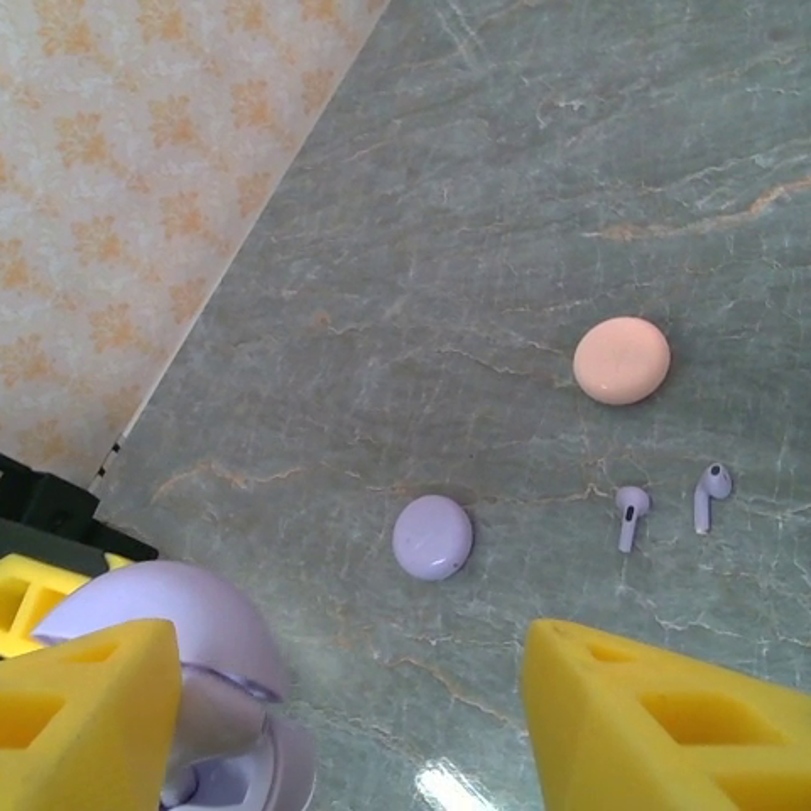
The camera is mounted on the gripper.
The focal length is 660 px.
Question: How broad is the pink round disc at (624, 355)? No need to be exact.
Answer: Something like 5 cm.

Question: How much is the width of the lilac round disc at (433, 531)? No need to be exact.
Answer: Around 5 cm, I'd say.

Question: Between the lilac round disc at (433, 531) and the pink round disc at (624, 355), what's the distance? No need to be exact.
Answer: Somewhere around 14 cm.

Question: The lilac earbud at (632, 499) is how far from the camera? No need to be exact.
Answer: About 32 cm from the camera.

